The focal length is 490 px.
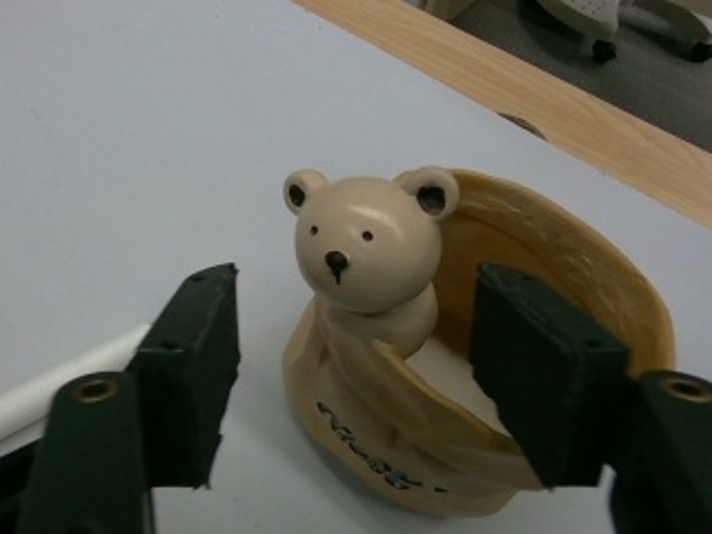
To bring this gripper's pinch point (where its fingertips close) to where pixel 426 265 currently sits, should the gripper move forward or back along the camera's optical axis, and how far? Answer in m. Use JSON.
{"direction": "back", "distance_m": 0.038}

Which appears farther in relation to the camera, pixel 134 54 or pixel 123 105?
pixel 134 54

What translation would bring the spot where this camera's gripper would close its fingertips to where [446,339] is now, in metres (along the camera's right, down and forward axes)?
(0.033, 0.020, 0.065)

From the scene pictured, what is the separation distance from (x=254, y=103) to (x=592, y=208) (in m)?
0.178

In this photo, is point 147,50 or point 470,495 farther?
point 147,50

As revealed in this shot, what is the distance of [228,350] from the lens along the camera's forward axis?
0.286ft

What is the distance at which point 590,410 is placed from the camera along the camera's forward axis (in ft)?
0.233

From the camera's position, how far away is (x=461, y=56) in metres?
0.341

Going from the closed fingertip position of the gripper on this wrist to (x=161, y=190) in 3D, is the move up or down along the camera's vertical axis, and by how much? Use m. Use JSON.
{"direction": "up", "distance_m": 0.041}

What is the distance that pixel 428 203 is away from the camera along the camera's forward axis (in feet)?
0.247

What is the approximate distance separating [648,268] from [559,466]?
7.44 inches

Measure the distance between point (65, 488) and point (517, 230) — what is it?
121 millimetres

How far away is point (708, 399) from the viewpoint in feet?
0.216

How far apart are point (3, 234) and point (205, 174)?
8.6 centimetres

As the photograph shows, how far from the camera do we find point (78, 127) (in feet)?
0.723

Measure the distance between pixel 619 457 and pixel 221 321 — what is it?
64 mm

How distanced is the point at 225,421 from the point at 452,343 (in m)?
0.084

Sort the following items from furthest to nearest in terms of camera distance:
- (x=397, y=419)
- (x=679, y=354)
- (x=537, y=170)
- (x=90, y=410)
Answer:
1. (x=537, y=170)
2. (x=679, y=354)
3. (x=397, y=419)
4. (x=90, y=410)

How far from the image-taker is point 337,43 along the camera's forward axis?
0.290 m

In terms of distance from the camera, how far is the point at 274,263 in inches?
7.76

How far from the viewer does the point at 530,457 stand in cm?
8.1

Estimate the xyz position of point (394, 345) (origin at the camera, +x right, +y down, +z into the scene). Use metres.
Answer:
(0.006, 0.013, 0.083)

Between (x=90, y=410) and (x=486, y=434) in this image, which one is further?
(x=486, y=434)

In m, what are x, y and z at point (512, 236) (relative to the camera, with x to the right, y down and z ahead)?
(0.043, -0.008, 0.140)

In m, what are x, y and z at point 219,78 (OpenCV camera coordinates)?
(-0.074, -0.102, 0.256)

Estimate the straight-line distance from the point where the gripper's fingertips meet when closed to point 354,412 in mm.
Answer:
30

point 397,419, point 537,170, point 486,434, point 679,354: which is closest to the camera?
point 486,434
